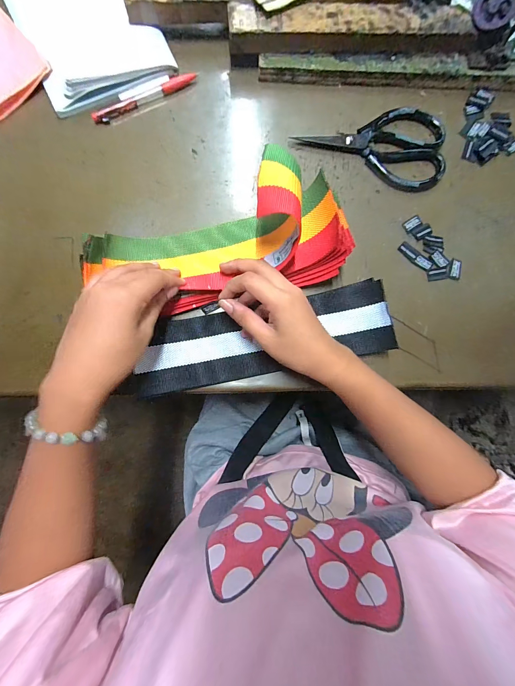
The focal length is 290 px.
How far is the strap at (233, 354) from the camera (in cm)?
32.6
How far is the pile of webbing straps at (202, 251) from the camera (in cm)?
30.1
